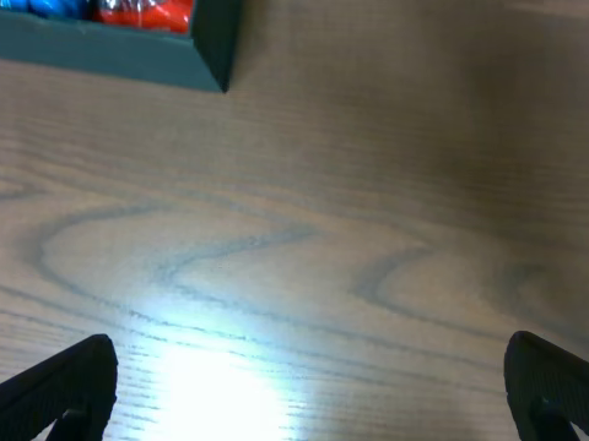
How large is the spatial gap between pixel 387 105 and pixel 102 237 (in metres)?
0.220

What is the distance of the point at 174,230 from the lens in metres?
0.280

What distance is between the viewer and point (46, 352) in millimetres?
280

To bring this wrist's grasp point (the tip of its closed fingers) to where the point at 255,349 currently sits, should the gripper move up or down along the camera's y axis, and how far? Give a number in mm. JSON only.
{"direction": "down", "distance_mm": 54}

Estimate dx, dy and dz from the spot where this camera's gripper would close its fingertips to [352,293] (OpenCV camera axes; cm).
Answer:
(3.8, 1.6, 17.8)

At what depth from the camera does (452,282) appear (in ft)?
0.885

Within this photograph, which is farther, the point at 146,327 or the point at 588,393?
the point at 146,327

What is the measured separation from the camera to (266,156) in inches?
11.00

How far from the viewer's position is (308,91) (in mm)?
280

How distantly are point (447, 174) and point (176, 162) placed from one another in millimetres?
190

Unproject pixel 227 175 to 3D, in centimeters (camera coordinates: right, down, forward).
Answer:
(-4.6, -3.1, 28.0)

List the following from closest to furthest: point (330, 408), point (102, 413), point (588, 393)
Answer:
1. point (588, 393)
2. point (102, 413)
3. point (330, 408)

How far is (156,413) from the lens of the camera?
0.902 ft

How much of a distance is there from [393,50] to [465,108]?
6.5cm

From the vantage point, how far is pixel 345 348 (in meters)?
0.271

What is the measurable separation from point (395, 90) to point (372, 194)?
76 mm

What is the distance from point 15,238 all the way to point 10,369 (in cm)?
9.2

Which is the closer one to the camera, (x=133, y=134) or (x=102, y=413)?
(x=102, y=413)

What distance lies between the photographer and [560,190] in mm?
269

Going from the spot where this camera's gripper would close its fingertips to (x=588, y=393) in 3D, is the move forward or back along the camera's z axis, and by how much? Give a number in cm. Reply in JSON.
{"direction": "back", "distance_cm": 2.9}

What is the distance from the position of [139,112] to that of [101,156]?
1.63 inches

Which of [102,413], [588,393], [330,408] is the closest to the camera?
[588,393]

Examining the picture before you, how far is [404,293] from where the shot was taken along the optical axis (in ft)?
0.889

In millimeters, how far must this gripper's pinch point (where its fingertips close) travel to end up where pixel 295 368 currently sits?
189

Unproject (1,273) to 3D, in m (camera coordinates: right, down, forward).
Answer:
(-0.206, 0.038, 0.284)

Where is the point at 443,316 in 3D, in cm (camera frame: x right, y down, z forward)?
(10.2, 6.6, 26.9)
